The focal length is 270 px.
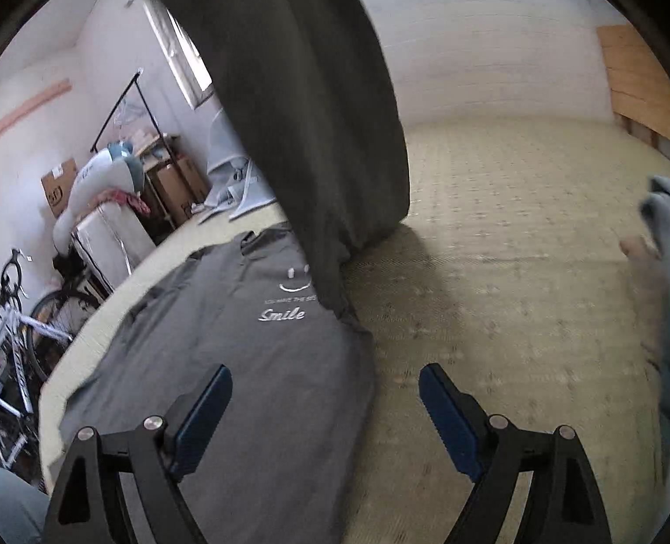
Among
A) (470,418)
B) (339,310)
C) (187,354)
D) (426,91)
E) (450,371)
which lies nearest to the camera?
(470,418)

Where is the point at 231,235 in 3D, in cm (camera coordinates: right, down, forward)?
(-21.5, -7.9, 53.2)

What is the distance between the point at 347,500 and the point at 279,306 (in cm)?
19.7

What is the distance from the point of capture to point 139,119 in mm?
1206

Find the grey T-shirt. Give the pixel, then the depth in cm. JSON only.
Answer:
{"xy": [227, 340], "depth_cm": 25.9}

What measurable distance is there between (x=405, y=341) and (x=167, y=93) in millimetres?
1756

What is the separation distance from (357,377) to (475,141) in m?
0.56

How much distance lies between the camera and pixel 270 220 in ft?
1.64

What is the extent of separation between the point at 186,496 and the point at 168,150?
170.4 cm

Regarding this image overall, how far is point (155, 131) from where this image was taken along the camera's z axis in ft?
4.08

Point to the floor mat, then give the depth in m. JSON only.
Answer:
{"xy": [507, 270], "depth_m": 0.196}

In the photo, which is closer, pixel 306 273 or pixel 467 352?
pixel 467 352

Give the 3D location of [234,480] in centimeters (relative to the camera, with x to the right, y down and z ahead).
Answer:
(-6.8, 14.0, 13.2)

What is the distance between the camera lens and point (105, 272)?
943mm

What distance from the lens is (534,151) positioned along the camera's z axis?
369mm

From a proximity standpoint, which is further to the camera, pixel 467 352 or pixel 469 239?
pixel 469 239

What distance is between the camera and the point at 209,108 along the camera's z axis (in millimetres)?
1116

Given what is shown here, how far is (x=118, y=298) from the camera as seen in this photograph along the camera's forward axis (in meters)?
0.60

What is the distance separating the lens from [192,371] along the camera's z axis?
0.24 meters
